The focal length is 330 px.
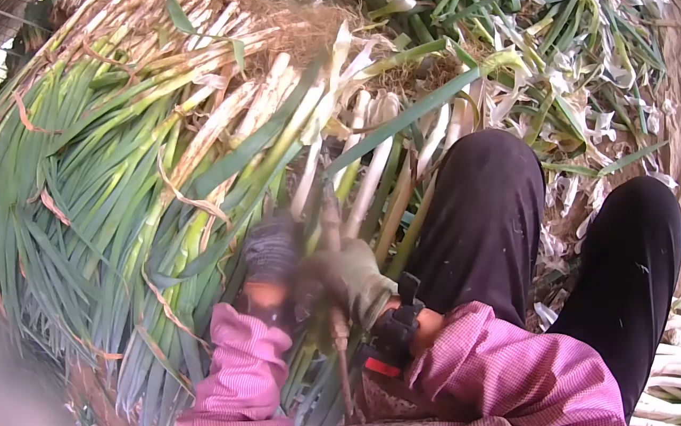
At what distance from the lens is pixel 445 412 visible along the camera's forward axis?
278mm

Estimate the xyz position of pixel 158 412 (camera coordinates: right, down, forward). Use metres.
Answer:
(-0.363, 0.399, 0.491)

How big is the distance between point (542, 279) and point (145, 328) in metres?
0.83

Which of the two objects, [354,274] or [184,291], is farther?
[184,291]

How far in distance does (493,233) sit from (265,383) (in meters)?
0.32

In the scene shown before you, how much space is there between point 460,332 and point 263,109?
0.41 metres

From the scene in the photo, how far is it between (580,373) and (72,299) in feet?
2.66

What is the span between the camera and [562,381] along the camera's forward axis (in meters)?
0.21

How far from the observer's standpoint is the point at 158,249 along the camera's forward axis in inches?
20.20

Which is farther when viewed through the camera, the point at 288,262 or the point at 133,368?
the point at 133,368

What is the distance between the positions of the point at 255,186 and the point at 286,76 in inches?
7.22

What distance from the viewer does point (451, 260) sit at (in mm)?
326

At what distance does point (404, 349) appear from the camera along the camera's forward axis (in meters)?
0.30

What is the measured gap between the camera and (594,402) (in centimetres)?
18.1

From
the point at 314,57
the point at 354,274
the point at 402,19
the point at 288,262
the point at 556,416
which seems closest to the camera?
the point at 556,416

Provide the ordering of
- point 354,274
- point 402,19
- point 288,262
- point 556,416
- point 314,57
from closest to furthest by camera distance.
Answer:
point 556,416 < point 354,274 < point 288,262 < point 314,57 < point 402,19

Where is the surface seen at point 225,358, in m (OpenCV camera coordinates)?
(-0.140, 0.178, 0.353)

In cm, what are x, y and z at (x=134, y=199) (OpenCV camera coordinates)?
(-36.8, -2.8, 50.1)

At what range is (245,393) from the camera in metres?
0.33

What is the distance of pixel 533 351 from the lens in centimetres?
25.3

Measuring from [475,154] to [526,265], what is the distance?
0.14 metres

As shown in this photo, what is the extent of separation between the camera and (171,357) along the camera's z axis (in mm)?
475

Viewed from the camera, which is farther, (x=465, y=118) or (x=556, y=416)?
(x=465, y=118)
